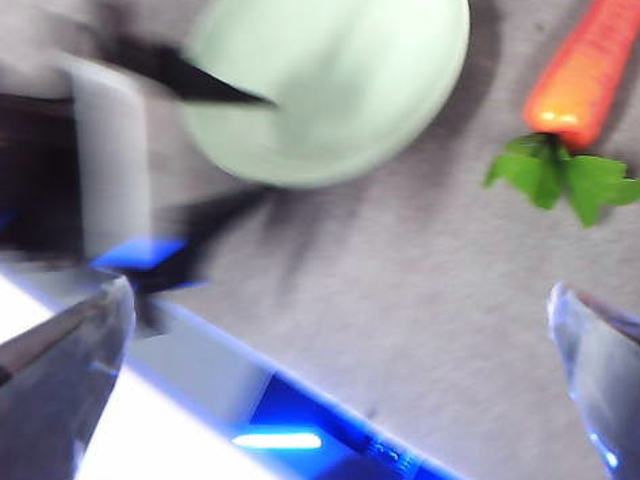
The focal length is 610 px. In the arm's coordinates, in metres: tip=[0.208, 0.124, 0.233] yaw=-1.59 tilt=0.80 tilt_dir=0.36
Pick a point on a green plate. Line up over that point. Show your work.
Green plate: pixel (343, 26)
Going straight down, the gripper lands at: (490, 370)
Offset right in the picture ~ -0.082 m
Offset up in the picture ~ 0.230 m
Picture right, in the arm's axes = (cos(yaw), sin(yaw)) = (cos(-1.59), sin(-1.59)) = (-0.019, -1.000)
Picture up, in the arm's axes = (-sin(yaw), cos(yaw)) = (1.000, -0.019)
Move = offset right * picture right + offset up * picture up = -0.082 * (-0.019, -1.000) + 0.230 * (1.000, -0.019) = (0.232, 0.078) m
New position = tip + move = (0.208, 0.124) + (0.232, 0.078) = (0.440, 0.202) m
Length of the move = sqrt(0.232**2 + 0.078**2) = 0.245 m
Already lined up (within 0.02 m)? 0.245 >= 0.02, so no
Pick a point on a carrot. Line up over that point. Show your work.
Carrot: pixel (571, 98)
Going straight down, the gripper lands at: (490, 370)
Offset right in the picture ~ 0.057 m
Offset up in the picture ~ 0.132 m
Picture right, in the arm's axes = (cos(yaw), sin(yaw)) = (cos(-1.59), sin(-1.59)) = (-0.019, -1.000)
Picture up, in the arm's axes = (-sin(yaw), cos(yaw)) = (1.000, -0.019)
Move = offset right * picture right + offset up * picture up = 0.057 * (-0.019, -1.000) + 0.132 * (1.000, -0.019) = (0.131, -0.060) m
New position = tip + move = (0.208, 0.124) + (0.131, -0.060) = (0.339, 0.064) m
Length of the move = sqrt(0.131**2 + (-0.060)**2) = 0.144 m
Already lined up (within 0.02 m)? 0.144 >= 0.02, so no
